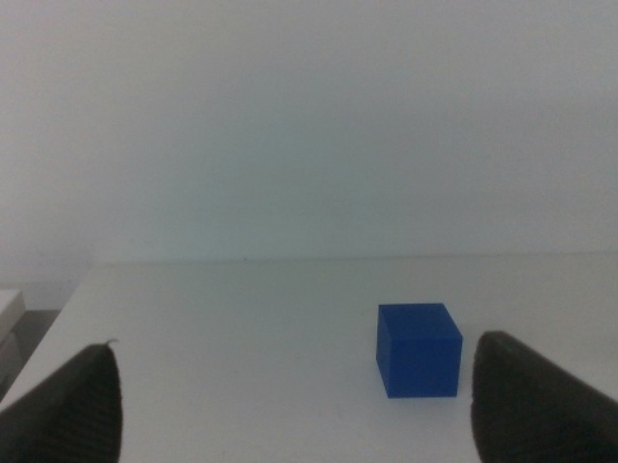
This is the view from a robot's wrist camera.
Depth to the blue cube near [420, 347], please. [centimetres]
It's roughly 41.7 centimetres from the lens.

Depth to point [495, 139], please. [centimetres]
It's roughly 61.9 centimetres from the lens.

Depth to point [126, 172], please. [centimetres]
It's roughly 61.2 centimetres from the lens.

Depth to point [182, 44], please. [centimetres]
It's roughly 56.7 centimetres from the lens.

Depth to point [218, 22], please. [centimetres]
It's roughly 56.2 centimetres from the lens.

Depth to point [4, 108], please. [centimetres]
It's roughly 58.0 centimetres from the lens.

